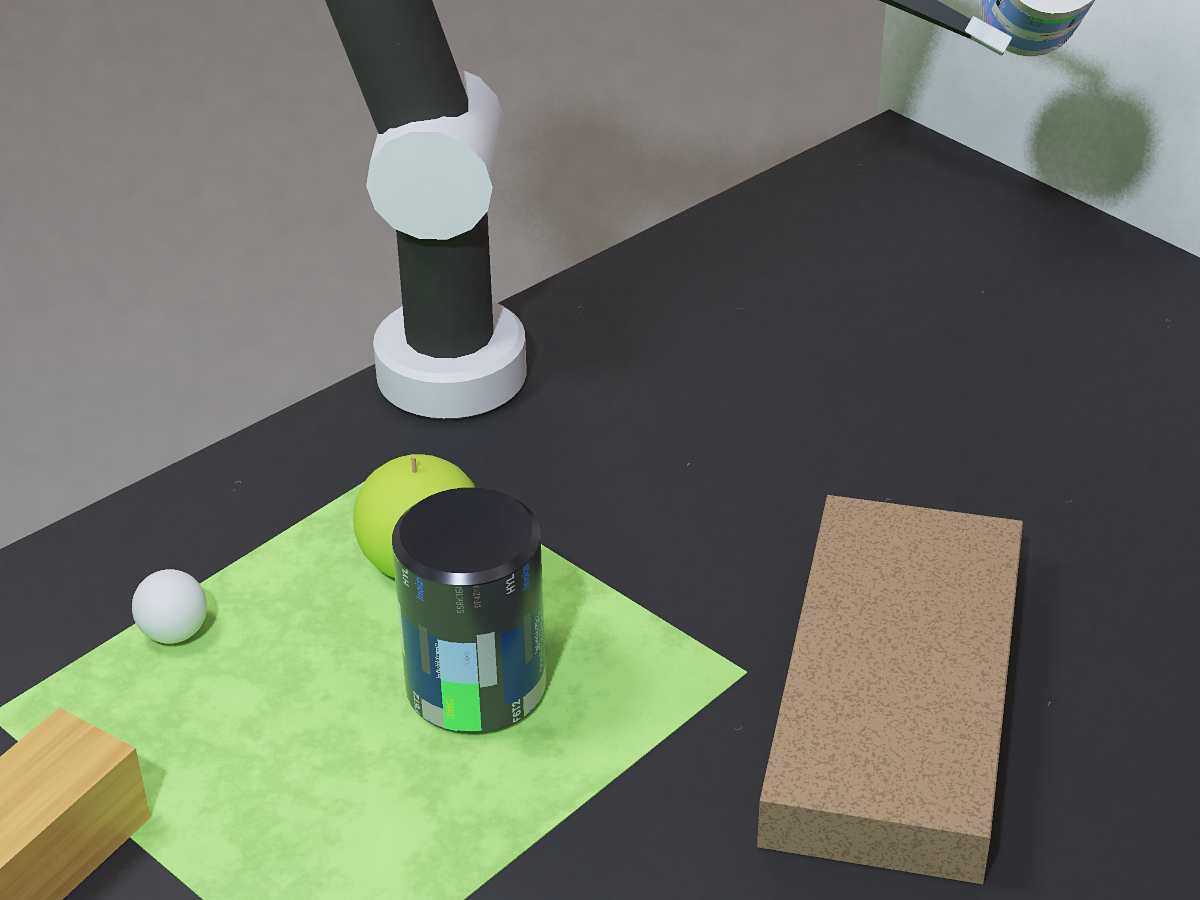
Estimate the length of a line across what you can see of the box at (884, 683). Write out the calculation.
True span ≈ 10.8 cm
Endpoints: (789, 669), (1003, 702)
Span in pixels = sqrt((1003 - 789)^2 + (702 - 669)^2) = 217 px
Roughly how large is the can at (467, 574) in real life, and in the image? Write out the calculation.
True span ≈ 12.6 cm
Endpoints: (464, 488), (473, 732)
Span in pixels = sqrt((473 - 464)^2 + (732 - 488)^2) = 244 px
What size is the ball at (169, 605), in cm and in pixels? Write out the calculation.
True span ≈ 3.8 cm
Endpoints: (143, 632), (195, 580)
Span in pixels = sqrt((195 - 143)^2 + (632 - 580)^2) = 74 px
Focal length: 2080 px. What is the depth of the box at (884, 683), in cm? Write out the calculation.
Depth = focal length * true span / span in pixels = 2080 * 10.8 / 217 = 103.5 cm
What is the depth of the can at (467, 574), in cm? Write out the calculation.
Depth = focal length * true span / span in pixels = 2080 * 12.6 / 244 = 107.4 cm
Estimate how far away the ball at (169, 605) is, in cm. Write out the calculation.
Depth = focal length * true span / span in pixels = 2080 * 3.8 / 74 = 106.8 cm
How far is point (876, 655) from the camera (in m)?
1.066
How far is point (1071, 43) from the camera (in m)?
1.425
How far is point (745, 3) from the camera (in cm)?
315.1
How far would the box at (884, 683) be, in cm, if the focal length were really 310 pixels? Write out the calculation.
Depth = focal length * true span / span in pixels = 310 * 10.8 / 217 = 15.4 cm
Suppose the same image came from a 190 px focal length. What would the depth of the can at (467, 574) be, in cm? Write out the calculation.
Depth = focal length * true span / span in pixels = 190 * 12.6 / 244 = 9.8 cm
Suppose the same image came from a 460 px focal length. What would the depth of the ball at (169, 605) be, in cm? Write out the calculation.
Depth = focal length * true span / span in pixels = 460 * 3.8 / 74 = 23.6 cm
